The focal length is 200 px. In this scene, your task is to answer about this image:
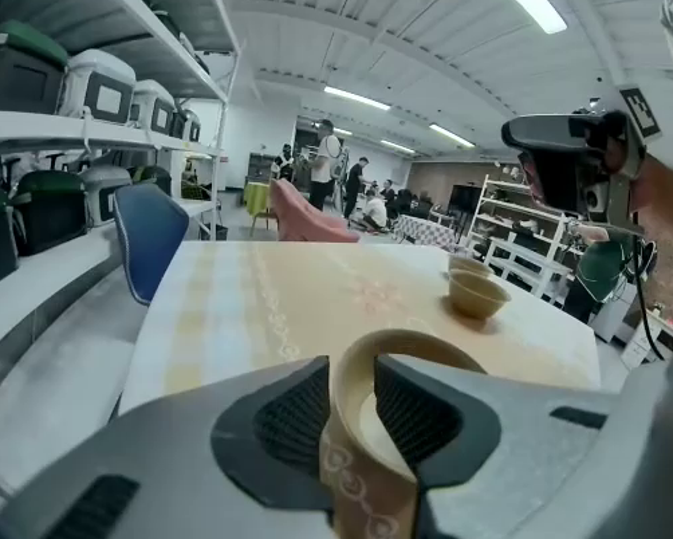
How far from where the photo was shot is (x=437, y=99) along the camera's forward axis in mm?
2689

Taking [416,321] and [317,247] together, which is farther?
[317,247]

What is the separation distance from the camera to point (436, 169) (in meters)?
5.088

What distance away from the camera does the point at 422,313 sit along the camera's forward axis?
0.294 m

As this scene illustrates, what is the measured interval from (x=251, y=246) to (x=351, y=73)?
397.5 cm

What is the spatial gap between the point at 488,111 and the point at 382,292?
169.31 inches

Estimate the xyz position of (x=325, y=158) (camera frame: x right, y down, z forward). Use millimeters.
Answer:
(-153, -1345, 2262)

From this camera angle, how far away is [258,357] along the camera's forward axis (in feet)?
0.590

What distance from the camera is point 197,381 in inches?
5.55

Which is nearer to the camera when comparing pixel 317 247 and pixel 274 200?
pixel 317 247

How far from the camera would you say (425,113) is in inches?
133.81

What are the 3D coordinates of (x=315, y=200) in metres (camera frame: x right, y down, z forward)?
(-0.280, -0.905, 2.563)

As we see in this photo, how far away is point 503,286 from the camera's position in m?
0.475

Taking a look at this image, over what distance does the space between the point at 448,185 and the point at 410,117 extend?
2240 millimetres

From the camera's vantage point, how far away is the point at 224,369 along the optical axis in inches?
6.26

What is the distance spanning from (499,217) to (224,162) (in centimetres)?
643.2

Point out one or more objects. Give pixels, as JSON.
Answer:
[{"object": "blue chair", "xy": [152, 239]}]

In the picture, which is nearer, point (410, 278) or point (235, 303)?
point (235, 303)
